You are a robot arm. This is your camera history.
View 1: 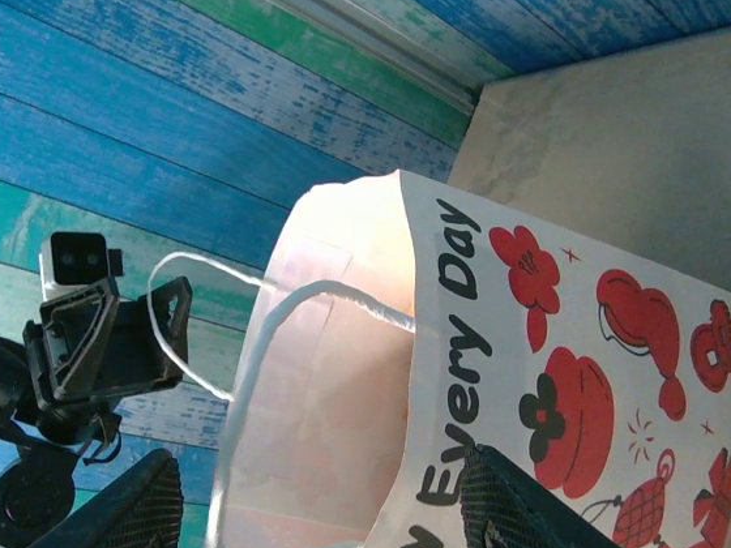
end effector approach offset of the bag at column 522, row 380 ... 8 cm
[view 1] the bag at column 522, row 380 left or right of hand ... right
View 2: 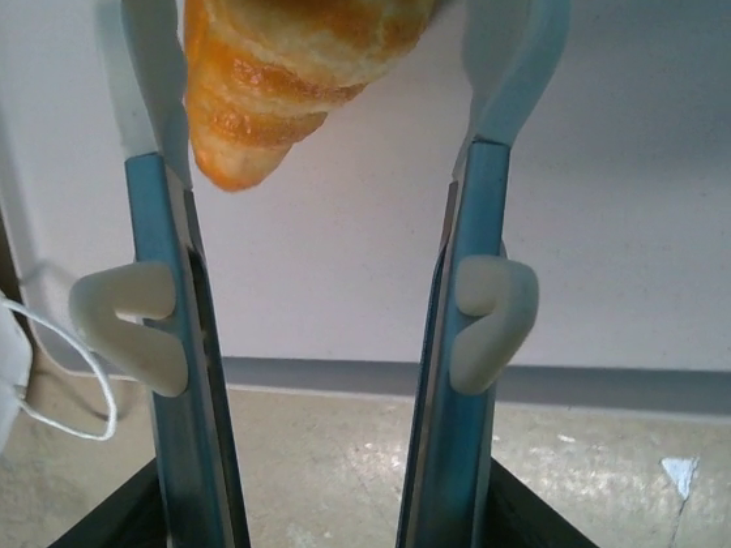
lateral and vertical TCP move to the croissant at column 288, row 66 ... left 1 cm, up 7 cm
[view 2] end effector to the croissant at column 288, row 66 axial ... 7 cm
